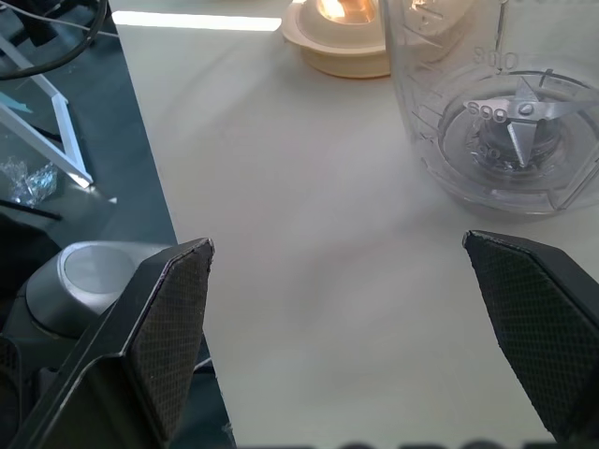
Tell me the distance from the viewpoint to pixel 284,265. 7.3 in
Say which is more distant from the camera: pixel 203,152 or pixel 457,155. pixel 203,152
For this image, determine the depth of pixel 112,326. 2.4 in
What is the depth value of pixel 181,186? 9.5 in
